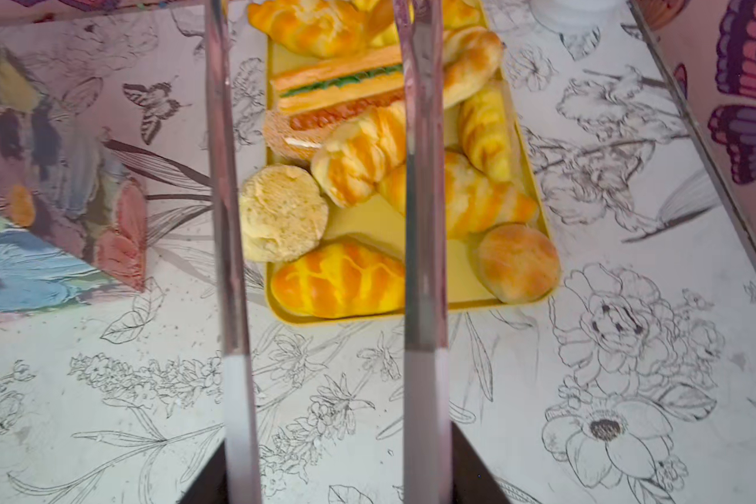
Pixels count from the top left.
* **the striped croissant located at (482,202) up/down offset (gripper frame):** 2.2 inches down
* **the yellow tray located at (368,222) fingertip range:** 11.9 inches
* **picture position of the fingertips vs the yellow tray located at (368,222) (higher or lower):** lower
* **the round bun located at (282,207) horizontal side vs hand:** left
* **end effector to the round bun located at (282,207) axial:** 9.8 inches
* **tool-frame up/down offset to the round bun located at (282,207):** 2.3 inches down
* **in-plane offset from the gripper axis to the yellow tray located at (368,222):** 0.8 inches right and 3.5 inches down
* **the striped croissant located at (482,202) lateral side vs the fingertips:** right
